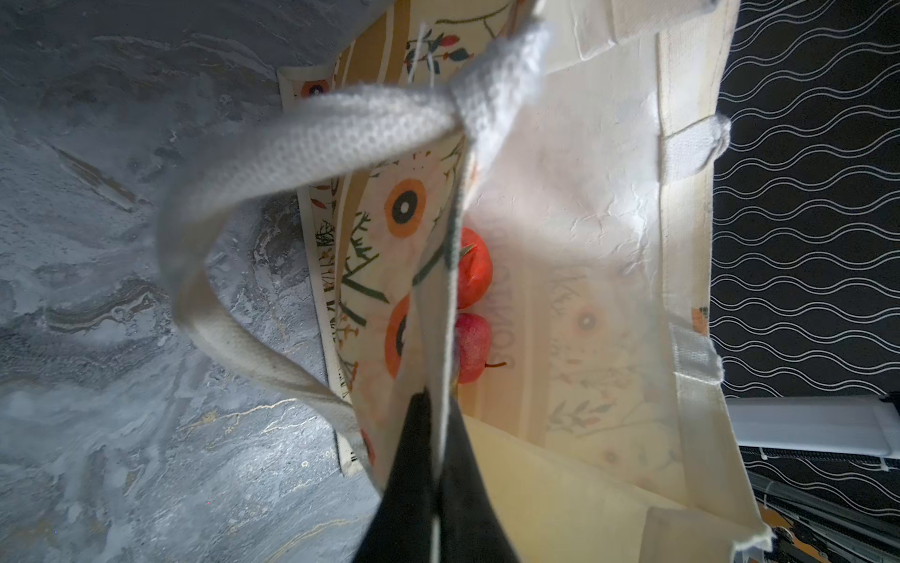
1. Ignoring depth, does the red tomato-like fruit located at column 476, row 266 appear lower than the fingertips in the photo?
No.
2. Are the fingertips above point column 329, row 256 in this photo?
No.
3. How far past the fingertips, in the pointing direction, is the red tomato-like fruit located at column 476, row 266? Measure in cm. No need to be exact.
For the fingertips to be even with the red tomato-like fruit located at column 476, row 266, the arm must advance 19 centimetres.
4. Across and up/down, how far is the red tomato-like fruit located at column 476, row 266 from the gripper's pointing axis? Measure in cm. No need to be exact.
To line the gripper up with the red tomato-like fruit located at column 476, row 266 in its own frame, it should move 3 centimetres right and 4 centimetres down.
